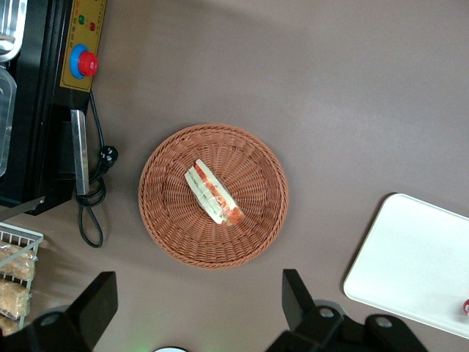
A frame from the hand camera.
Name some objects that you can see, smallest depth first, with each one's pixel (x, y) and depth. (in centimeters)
small red object: [88, 64]; 49.3 cm
packaged bread: [212, 196]; 50.8 cm
round wicker basket: [250, 171]; 58.6 cm
white wire basket: [25, 238]; 61.0 cm
packaged bread: [23, 268]; 61.3 cm
white tray: [412, 262]; 63.6 cm

